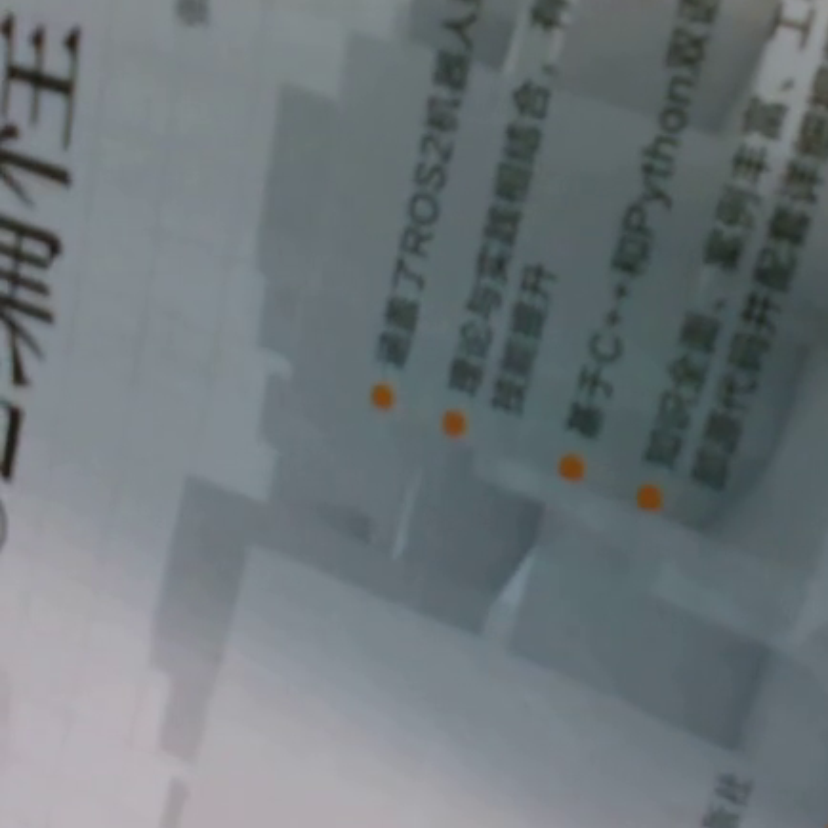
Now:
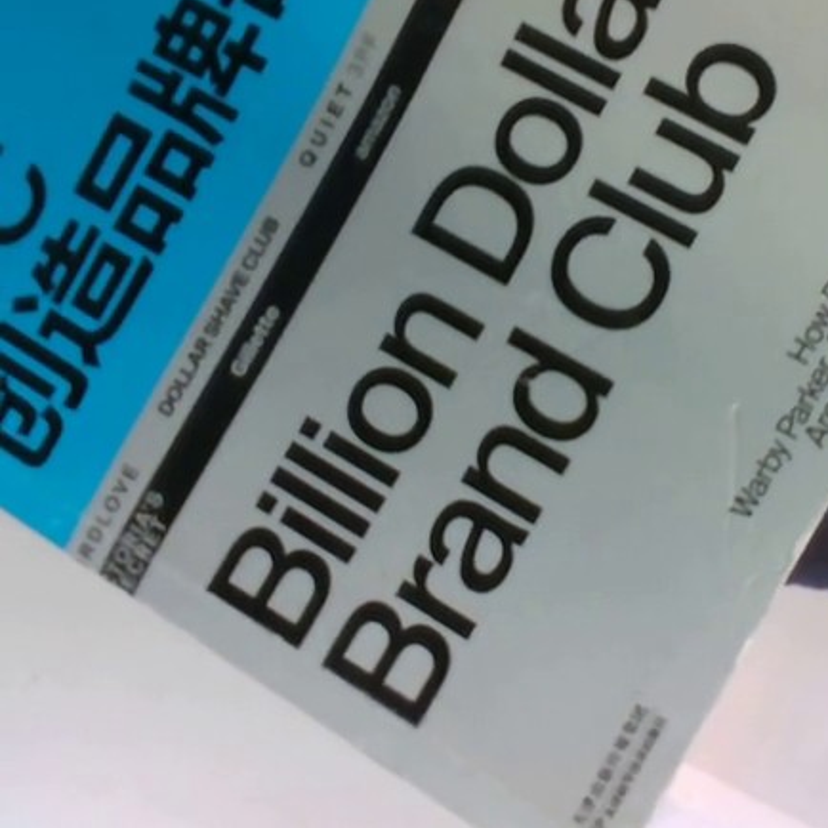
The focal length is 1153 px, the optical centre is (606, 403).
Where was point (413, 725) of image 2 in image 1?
out of view
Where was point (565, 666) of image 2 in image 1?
out of view
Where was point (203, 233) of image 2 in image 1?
out of view
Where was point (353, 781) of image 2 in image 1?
out of view
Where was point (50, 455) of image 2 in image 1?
out of view
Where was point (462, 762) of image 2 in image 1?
out of view
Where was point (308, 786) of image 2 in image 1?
out of view
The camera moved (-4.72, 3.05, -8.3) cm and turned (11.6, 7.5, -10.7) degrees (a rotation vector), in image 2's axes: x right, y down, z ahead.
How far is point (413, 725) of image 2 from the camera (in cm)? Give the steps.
In image 1: out of view, so can't triangulate
Depth ≈ 21.6 cm
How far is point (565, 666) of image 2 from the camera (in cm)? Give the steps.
In image 1: out of view, so can't triangulate
Depth ≈ 21.2 cm
